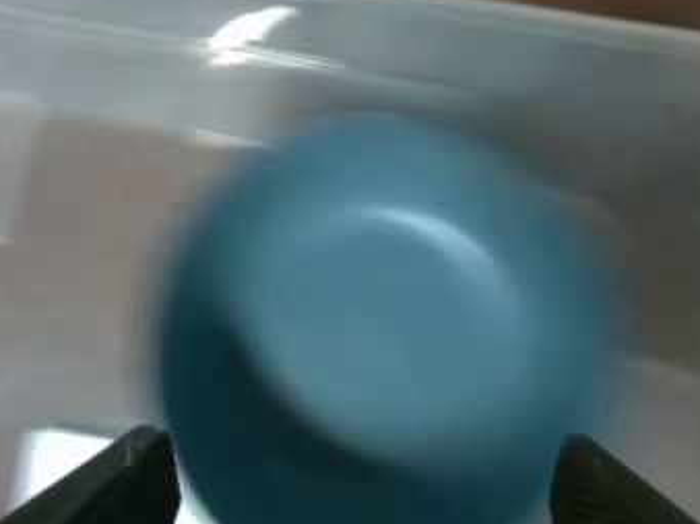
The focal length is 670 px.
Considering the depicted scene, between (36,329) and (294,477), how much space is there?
0.15m

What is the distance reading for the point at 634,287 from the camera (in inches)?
12.05

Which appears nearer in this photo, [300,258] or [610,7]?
[300,258]

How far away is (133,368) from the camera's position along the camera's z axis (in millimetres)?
302

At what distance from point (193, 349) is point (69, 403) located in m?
0.11

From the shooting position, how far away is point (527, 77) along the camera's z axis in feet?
1.04

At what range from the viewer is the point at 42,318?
305mm

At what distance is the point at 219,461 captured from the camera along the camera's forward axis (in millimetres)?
228

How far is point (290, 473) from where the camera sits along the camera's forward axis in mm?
237

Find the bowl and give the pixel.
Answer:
[383, 337]

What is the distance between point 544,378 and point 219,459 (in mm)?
116

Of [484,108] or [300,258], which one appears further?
[484,108]

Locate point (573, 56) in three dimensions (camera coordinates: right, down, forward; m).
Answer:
(0.108, -0.099, 0.319)

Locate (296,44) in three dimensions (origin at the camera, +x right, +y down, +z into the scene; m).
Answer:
(-0.026, -0.105, 0.321)

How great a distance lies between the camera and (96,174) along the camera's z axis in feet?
1.02

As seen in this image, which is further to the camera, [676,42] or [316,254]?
[676,42]

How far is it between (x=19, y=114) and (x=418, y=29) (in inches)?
7.69

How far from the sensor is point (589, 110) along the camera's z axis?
1.035 feet
